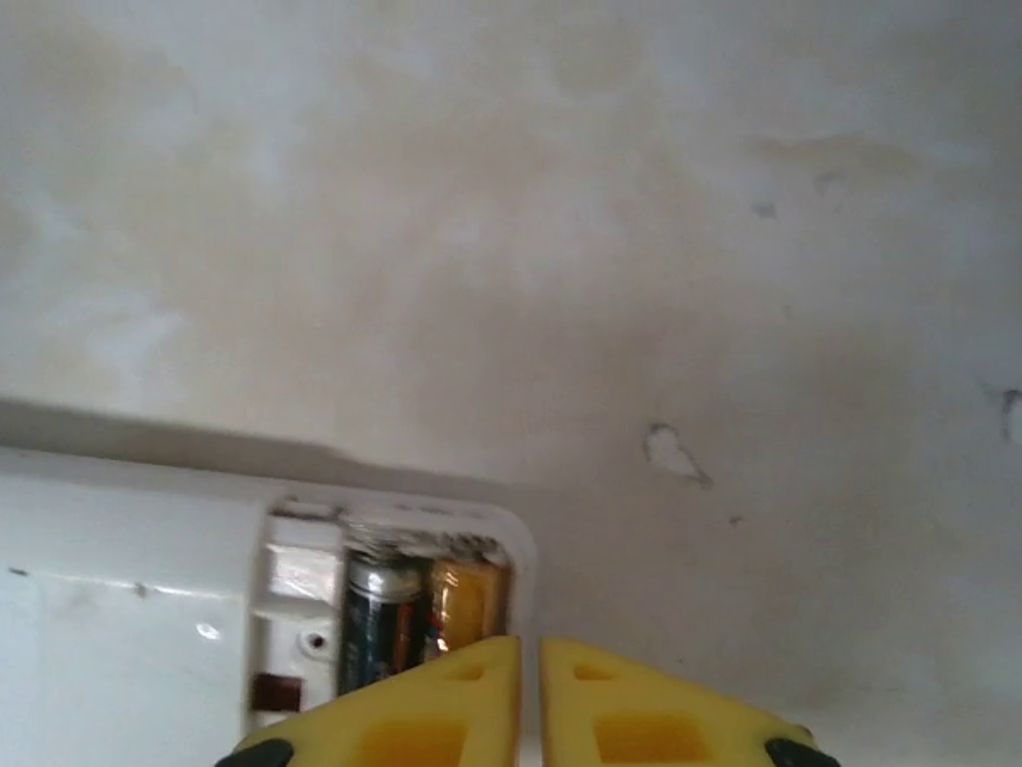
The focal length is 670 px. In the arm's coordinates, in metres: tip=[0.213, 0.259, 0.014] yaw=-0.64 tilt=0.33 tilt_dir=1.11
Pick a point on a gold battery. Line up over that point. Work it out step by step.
Gold battery: at (467, 588)
Spot straight below the gripper: (534, 640)
Offset right in the picture ≈ -0.008 m
Offset up in the picture ≈ 0.013 m
Picture right, in the arm's axes = (cos(yaw), sin(yaw)) = (cos(-0.64), sin(-0.64)) = (0.802, -0.597)
Picture up, in the arm's axes = (-sin(yaw), cos(yaw)) = (0.597, 0.802)
Move = offset right × picture right + offset up × picture up = -0.008 × (0.802, -0.597) + 0.013 × (0.597, 0.802) = (0.001, 0.015) m
Target = tip + move = (0.213, 0.259) + (0.001, 0.015) = (0.214, 0.274) m
Distance to move = √(0.001² + 0.015²) = 0.015 m
Lined up before the move (within 0.02 m)? 0.015 < 0.02, so yes
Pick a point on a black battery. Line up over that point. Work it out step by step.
Black battery: at (384, 609)
Spot straight below the gripper: (534, 640)
Offset right in the picture ≈ -0.019 m
Offset up in the picture ≈ 0.011 m
Picture right, in the arm's axes = (cos(yaw), sin(yaw)) = (cos(-0.64), sin(-0.64)) = (0.802, -0.597)
Picture up, in the arm's axes = (-sin(yaw), cos(yaw)) = (0.597, 0.802)
Move = offset right × picture right + offset up × picture up = -0.019 × (0.802, -0.597) + 0.011 × (0.597, 0.802) = (-0.009, 0.020) m
Target = tip + move = (0.213, 0.259) + (-0.009, 0.020) = (0.204, 0.279) m
Distance to move = √((-0.009)² + 0.020²) = 0.022 m
Lined up before the move (within 0.02 m)? 0.022 ≥ 0.02, so no
